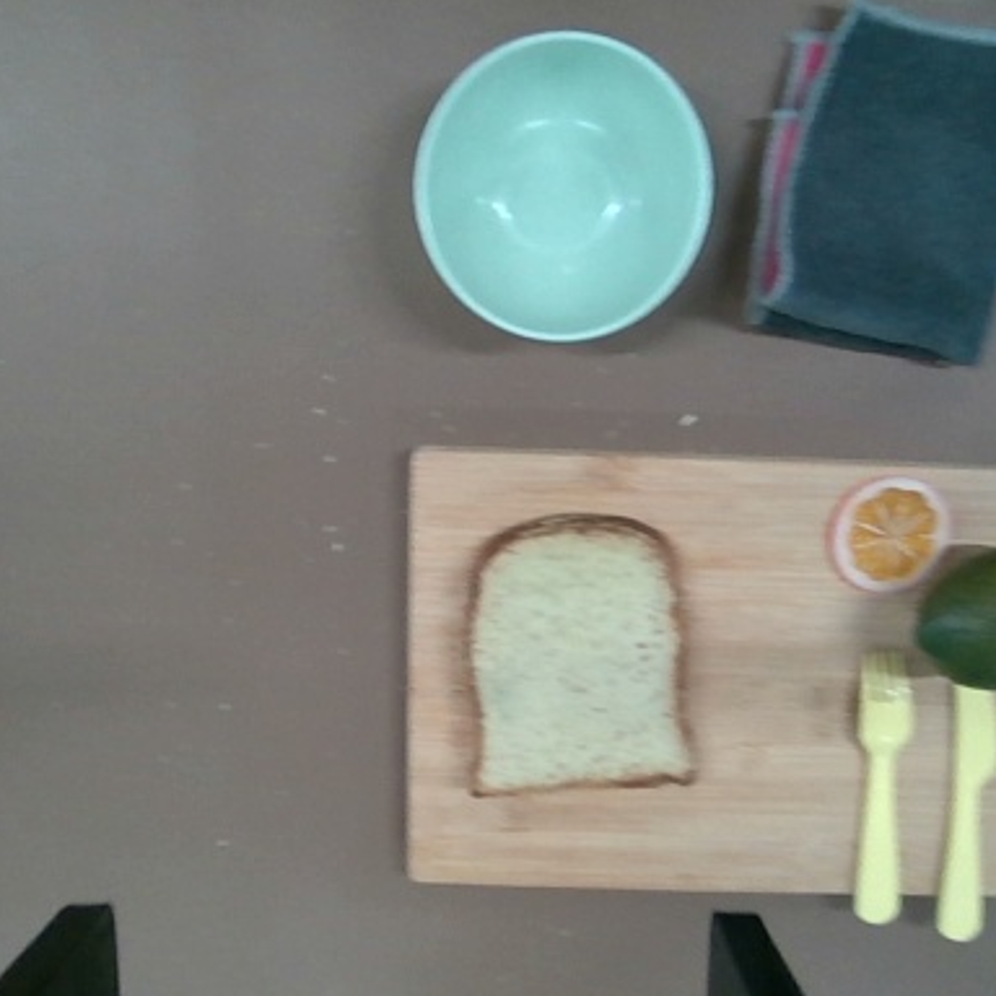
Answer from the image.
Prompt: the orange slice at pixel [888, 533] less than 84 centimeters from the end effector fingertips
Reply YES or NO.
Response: YES

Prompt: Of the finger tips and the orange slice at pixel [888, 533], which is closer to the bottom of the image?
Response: the finger tips

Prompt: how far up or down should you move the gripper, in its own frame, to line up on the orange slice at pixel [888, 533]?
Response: 4.0 centimeters up

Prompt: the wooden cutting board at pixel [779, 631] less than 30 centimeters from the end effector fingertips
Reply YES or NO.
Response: NO

